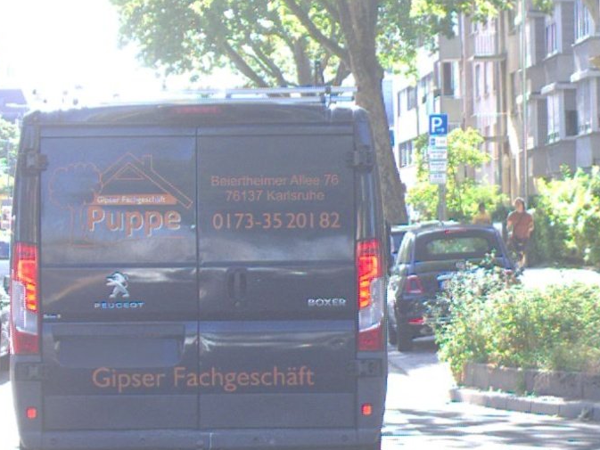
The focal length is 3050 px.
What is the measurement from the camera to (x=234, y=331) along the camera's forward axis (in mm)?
15790

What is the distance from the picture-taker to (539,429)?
22.4 meters

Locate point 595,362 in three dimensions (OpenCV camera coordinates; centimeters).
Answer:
(243, 112, 2515)

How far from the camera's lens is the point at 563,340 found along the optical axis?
27195 millimetres

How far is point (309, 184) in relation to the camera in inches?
623

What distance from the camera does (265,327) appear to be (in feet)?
51.9

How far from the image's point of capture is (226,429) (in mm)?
15875

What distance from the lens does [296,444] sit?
51.6 feet

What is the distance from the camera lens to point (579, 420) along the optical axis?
2406 centimetres

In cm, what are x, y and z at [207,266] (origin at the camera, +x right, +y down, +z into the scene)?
(-48, 21, 1587)

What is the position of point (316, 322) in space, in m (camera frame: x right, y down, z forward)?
(0.08, 0.50, 15.84)

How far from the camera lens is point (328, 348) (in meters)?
15.8
